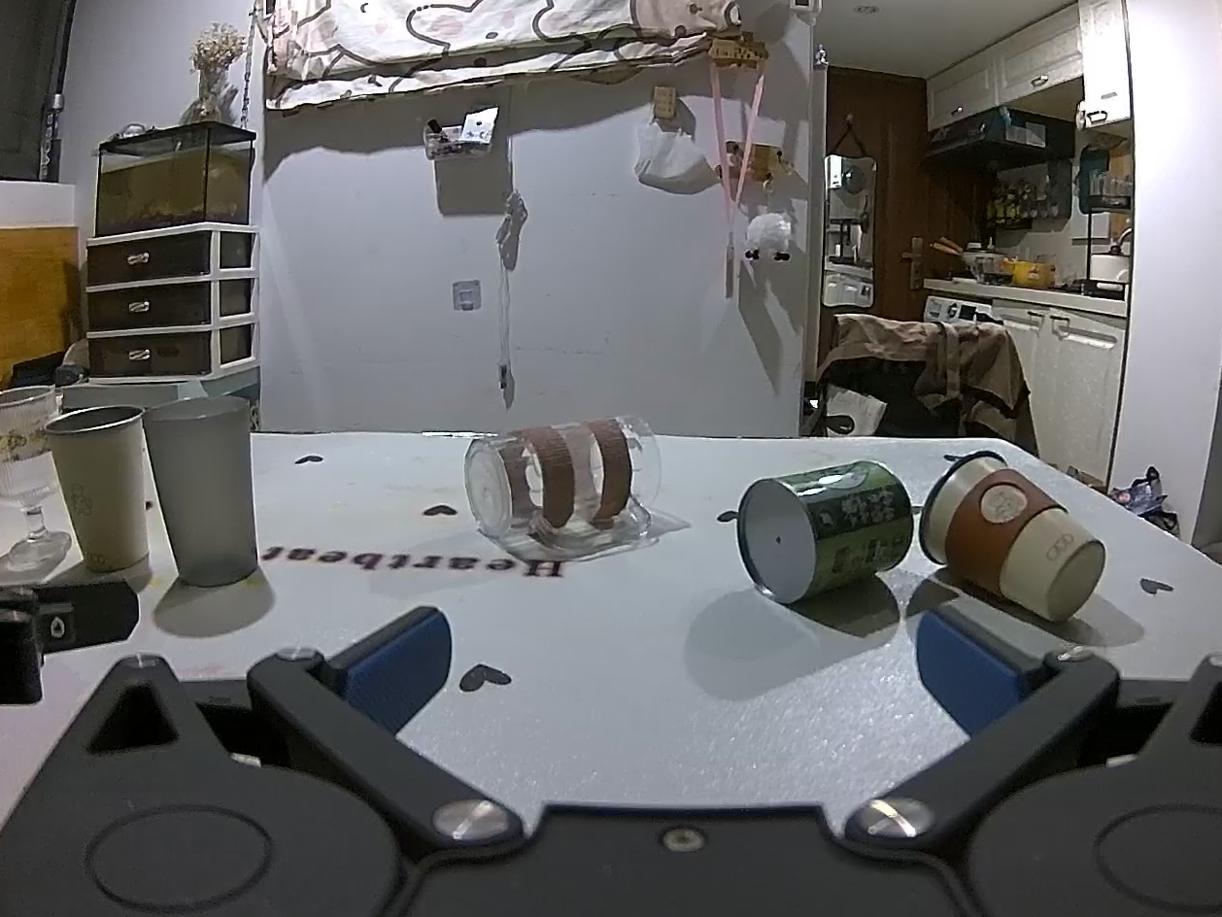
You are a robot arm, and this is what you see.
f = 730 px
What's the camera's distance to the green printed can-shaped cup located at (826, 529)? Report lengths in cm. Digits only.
38.3

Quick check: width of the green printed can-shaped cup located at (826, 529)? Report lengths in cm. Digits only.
6.9

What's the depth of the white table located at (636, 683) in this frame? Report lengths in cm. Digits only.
32.5

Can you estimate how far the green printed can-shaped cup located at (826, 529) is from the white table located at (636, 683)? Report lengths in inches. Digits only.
5.2

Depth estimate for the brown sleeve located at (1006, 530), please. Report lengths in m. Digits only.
0.383

